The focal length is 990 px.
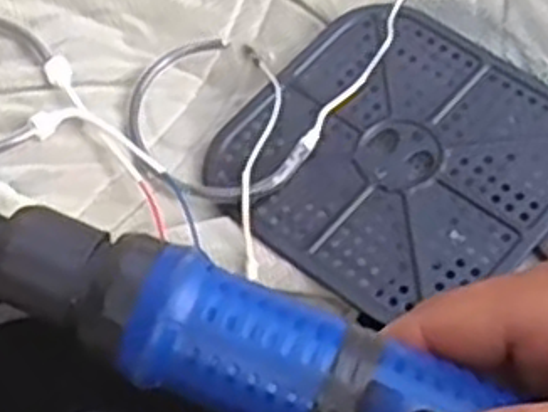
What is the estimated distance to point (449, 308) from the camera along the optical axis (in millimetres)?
296

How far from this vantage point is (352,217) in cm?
66.7

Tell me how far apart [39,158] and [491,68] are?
32.3 cm

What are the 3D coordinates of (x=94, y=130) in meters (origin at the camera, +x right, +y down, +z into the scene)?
(-0.119, -0.050, 0.660)

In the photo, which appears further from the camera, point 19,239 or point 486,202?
point 486,202

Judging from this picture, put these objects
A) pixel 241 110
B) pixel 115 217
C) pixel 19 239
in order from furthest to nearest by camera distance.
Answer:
1. pixel 241 110
2. pixel 115 217
3. pixel 19 239

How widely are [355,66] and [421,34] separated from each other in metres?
0.057

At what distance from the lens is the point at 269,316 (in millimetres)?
286

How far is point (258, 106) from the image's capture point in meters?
0.713

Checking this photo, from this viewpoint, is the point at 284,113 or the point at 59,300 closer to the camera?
the point at 59,300

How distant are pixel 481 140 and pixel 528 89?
0.055 meters

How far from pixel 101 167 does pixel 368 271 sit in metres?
0.189

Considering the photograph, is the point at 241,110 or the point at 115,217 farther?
the point at 241,110

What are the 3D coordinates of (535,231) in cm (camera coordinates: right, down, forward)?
(17.0, 1.7, 65.4)

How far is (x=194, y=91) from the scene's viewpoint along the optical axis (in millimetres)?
726

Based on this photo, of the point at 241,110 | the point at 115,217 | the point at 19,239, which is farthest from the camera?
the point at 241,110

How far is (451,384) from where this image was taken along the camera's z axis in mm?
284

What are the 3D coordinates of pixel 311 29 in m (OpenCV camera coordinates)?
(0.028, -0.134, 0.761)

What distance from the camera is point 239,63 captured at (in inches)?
28.89

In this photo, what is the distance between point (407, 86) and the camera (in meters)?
0.714

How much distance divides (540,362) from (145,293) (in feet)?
0.374

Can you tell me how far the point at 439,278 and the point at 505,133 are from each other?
122 mm

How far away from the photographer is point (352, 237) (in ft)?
2.163
